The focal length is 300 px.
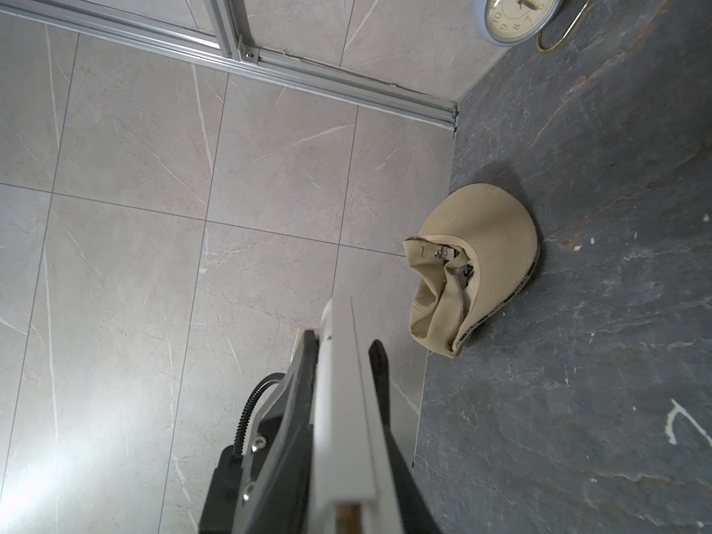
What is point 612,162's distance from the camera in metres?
0.259

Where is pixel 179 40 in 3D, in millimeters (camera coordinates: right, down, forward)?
(-312, -375, 518)

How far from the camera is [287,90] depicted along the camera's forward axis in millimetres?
574

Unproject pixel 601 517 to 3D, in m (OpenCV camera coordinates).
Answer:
(0.183, 0.175, 0.228)

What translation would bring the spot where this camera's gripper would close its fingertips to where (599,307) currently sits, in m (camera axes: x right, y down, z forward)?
(0.205, -0.019, 0.158)

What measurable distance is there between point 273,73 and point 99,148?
332 millimetres

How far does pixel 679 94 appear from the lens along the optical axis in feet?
0.722

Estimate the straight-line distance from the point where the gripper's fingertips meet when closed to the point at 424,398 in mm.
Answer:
473

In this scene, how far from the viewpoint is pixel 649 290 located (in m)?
0.220

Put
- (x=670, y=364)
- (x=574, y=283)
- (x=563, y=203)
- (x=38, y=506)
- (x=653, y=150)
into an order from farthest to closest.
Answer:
(x=38, y=506) → (x=563, y=203) → (x=574, y=283) → (x=653, y=150) → (x=670, y=364)

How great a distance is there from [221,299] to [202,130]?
0.969 ft

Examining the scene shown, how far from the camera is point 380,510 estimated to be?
0.058 metres

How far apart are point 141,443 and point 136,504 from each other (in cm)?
10.2

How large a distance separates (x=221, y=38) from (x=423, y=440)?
70.4 centimetres

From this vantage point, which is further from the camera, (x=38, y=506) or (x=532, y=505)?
(x=38, y=506)

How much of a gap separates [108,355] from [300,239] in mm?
384

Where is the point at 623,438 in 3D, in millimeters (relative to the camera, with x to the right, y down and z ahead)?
(193, 116, 221)

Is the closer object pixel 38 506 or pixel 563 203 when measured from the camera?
pixel 563 203

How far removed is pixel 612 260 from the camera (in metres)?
0.248

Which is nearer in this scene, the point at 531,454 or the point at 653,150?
the point at 653,150

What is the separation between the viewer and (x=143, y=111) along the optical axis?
20.58 inches

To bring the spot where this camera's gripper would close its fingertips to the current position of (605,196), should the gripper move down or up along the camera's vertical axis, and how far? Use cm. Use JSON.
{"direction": "up", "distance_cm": 10.7}

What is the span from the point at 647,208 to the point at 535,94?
0.658 ft

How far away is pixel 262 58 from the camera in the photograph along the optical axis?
1.783ft

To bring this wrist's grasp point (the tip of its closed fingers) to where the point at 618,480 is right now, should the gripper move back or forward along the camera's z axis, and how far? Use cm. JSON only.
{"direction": "forward", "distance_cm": 12.7}

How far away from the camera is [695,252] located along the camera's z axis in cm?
19.9

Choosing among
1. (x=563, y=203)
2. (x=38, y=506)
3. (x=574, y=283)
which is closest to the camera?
(x=574, y=283)
